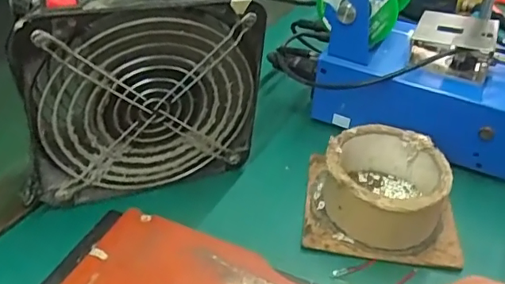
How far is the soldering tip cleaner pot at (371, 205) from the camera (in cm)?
37.7
